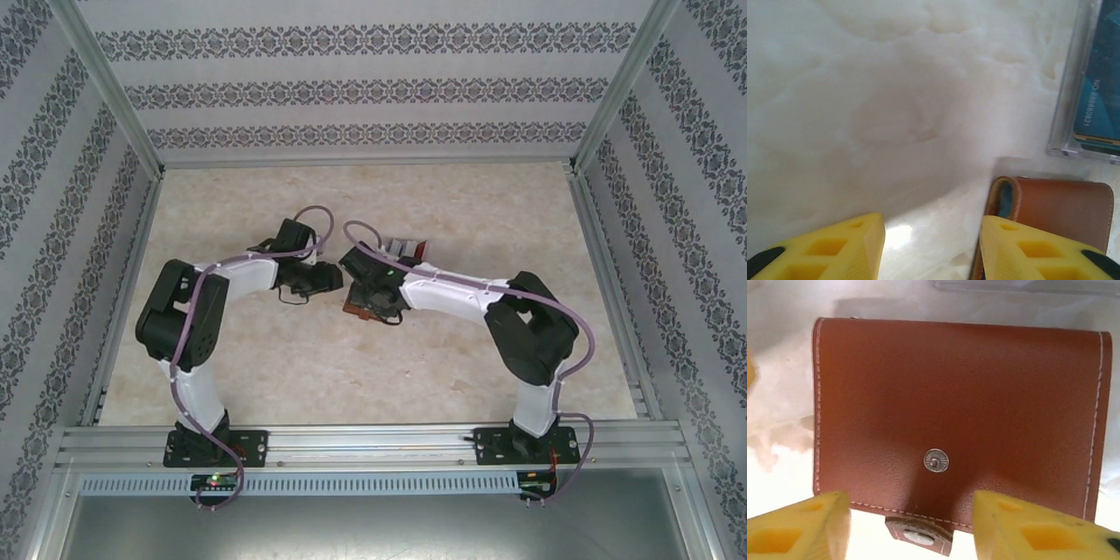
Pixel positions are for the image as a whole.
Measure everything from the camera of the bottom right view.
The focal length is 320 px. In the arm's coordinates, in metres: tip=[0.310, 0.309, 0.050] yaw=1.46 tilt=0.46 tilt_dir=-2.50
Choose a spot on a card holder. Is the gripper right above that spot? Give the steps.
Card holder: at (961, 415)
Where the gripper would land: (929, 477)
Gap right in the picture ≈ 0.011 m
Gap up in the picture ≈ 0.023 m
Picture right, in the arm's axes = (cos(yaw), sin(yaw)) = (cos(1.46), sin(1.46)) = (0.111, 0.994)
Picture up, in the arm's axes = (-sin(yaw), cos(yaw)) = (-0.994, 0.111)
Move = gap right × picture right + gap up × picture up = 0.011 × (0.111, 0.994) + 0.023 × (-0.994, 0.111) = (-0.022, 0.013) m
Goal = tip + move = (0.310, 0.309) + (-0.022, 0.013) = (0.288, 0.322) m
Length of the move = √((-0.022)² + 0.013²) = 0.026 m
Lined up (within 0.02 m)? 0.026 ≥ 0.02, so no
